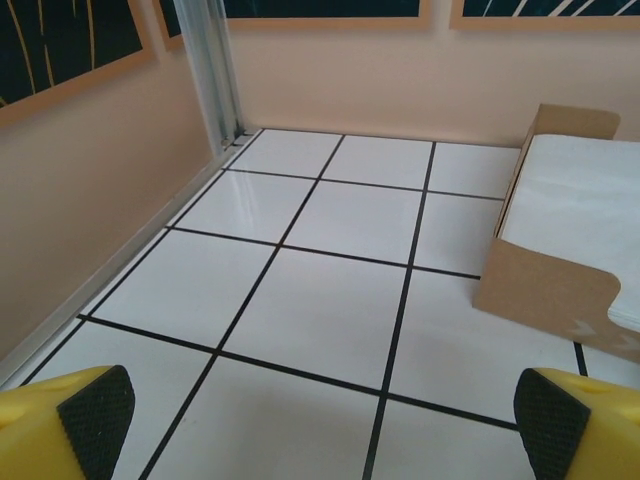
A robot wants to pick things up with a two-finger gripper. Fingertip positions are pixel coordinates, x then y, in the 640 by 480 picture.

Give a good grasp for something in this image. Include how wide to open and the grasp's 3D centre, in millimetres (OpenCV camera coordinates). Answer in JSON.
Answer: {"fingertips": [[533, 247], [548, 313]], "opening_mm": 51, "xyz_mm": [117, 19, 207]}

